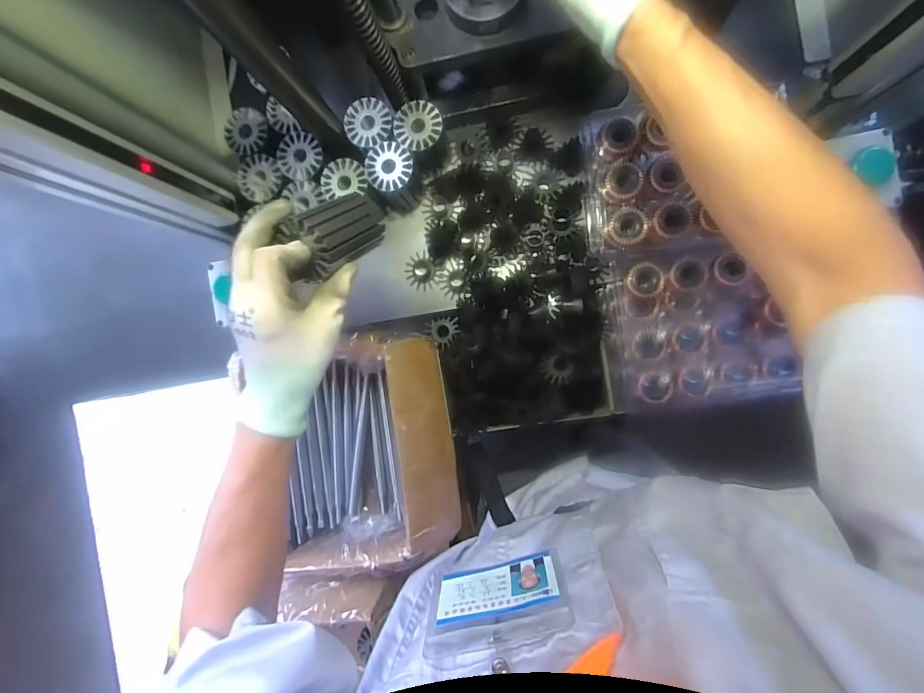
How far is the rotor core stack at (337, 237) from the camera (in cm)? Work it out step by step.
Endpoints: (275, 243), (373, 197)
True size ≈ 9.1 cm
Size in the image = √((373 − 275)² + (243 − 197)²) = 108 px
Focal length ≈ 450 px
Depth = focal length × true size / size in the image = 450 × 9.1 / 108 = 37.9 cm
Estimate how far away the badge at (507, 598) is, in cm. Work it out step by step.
Endpoints: (426, 629), (568, 594)
True size ≈ 10.5 cm
Size in the image = √((568 − 426)² + (629 − 594)²) = 146 px
Depth = focal length × true size / size in the image = 450 × 10.5 / 146 = 32.4 cm
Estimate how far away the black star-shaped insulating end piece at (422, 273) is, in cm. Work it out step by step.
Endpoints: (423, 250), (423, 291)
True size ≈ 5.2 cm
Size in the image = 291 − 250 = 41 px
Depth = focal length × true size / size in the image = 450 × 5.2 / 41 = 57.1 cm
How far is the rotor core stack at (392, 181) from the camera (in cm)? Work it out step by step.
Endpoints: (392, 140), (392, 212)
True size ≈ 8.6 cm
Size in the image = 212 − 140 = 72 px
Depth = focal length × true size / size in the image = 450 × 8.6 / 72 = 53.8 cm
